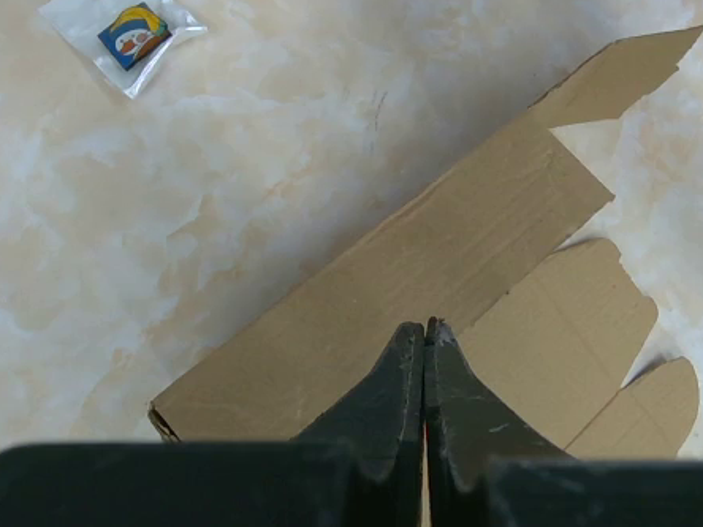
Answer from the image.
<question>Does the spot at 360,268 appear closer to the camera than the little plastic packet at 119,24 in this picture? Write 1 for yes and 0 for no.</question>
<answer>1</answer>
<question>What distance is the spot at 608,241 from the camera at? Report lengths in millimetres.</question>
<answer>333 millimetres.</answer>
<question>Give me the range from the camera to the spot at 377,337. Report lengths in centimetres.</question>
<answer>21.2 centimetres.</answer>
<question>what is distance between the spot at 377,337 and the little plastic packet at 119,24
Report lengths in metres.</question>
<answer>0.194 metres.</answer>
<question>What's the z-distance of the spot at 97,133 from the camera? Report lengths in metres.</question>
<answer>0.296 metres.</answer>
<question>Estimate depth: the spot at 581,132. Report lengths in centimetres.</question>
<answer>34.2 centimetres.</answer>
